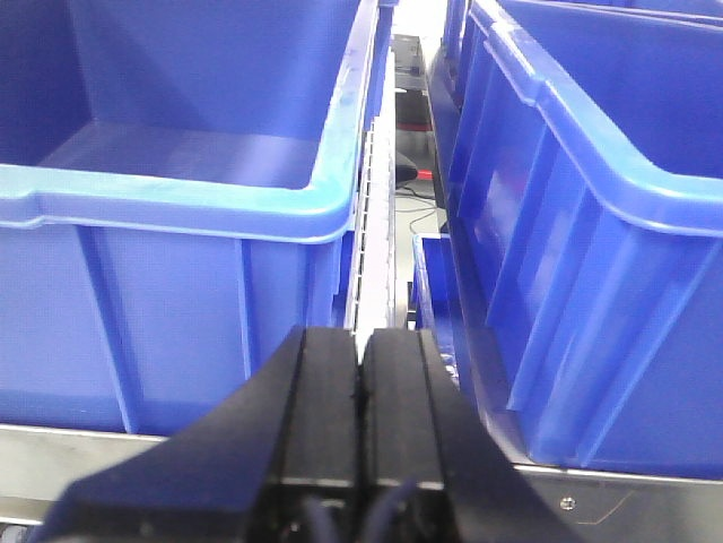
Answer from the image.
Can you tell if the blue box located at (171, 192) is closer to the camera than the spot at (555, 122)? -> yes
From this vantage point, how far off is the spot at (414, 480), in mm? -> roughly 73 mm
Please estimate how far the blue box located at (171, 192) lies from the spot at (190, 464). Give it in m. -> roughly 0.163 m
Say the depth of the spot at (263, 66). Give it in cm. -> roughly 59.9 cm
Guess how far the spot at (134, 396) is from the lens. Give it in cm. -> roughly 28.4 cm
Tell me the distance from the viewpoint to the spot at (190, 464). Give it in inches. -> roughly 2.6 in
